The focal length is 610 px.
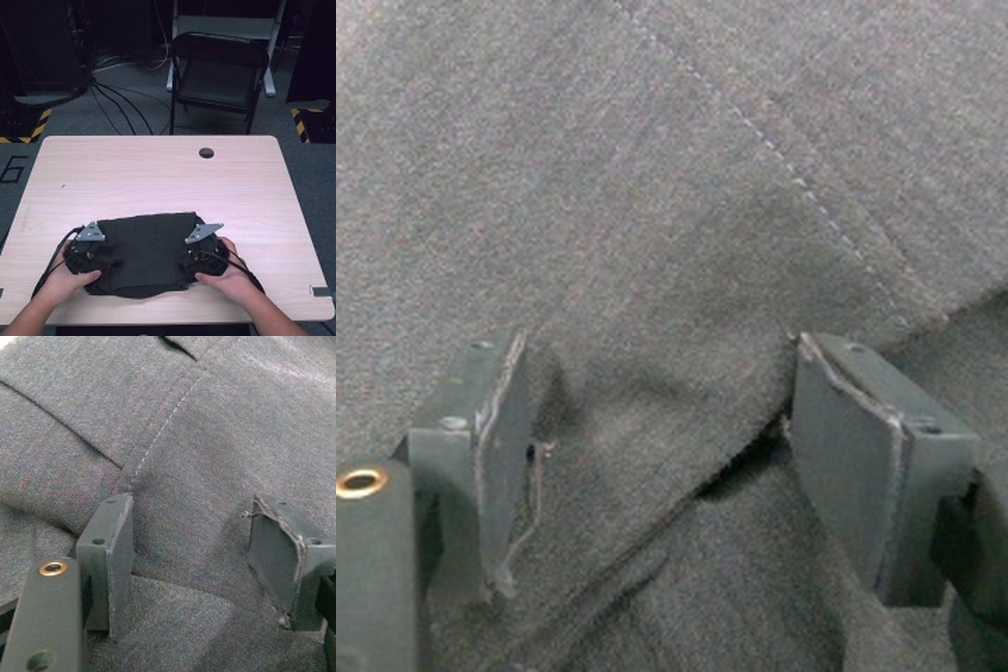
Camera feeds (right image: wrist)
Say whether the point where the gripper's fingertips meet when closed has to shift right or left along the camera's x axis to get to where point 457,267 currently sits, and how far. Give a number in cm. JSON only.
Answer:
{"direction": "left", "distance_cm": 3.5}

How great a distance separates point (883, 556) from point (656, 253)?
0.187 feet

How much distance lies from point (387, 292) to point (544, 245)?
3.0 cm

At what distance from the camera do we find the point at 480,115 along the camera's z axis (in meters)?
0.118

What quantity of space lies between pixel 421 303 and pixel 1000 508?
3.54 inches

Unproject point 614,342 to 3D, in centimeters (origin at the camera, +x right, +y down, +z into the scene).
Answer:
(-1.0, 0.1, 10.2)

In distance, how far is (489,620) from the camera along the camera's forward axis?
9.2cm

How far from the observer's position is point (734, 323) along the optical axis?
0.102m

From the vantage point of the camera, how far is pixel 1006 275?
4.13 inches

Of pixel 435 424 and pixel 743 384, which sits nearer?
pixel 435 424

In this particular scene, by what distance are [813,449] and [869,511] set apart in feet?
0.048

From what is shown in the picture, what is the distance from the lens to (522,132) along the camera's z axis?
0.381ft

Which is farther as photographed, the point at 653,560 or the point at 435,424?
the point at 653,560

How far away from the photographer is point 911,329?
0.338 ft

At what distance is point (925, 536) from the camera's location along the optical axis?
7.5cm

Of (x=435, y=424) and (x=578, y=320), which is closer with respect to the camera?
(x=435, y=424)

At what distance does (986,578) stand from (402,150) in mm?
117

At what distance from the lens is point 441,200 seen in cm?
11.2

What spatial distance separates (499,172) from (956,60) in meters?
0.089

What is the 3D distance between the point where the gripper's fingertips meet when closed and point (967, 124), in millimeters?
71

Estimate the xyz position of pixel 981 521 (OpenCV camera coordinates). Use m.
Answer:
(0.032, 0.020, 0.068)

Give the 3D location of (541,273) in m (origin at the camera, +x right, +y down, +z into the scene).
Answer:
(-0.023, -0.011, 0.105)

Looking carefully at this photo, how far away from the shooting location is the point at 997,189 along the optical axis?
109mm

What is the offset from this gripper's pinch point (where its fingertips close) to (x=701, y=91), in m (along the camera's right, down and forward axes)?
(0.009, -0.052, 0.002)

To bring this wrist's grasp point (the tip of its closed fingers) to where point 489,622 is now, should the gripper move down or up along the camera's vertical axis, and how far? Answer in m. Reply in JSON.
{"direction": "down", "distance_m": 0.038}
